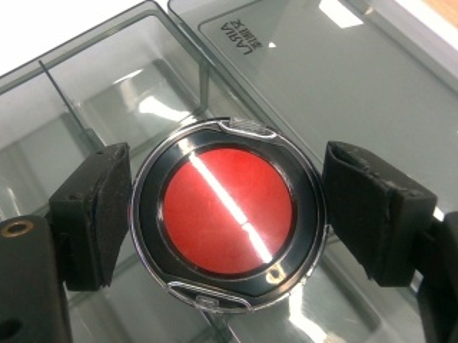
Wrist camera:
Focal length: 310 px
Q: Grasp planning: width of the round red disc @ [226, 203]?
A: 1.4 inches.
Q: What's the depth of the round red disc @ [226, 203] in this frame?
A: 3.4 inches.
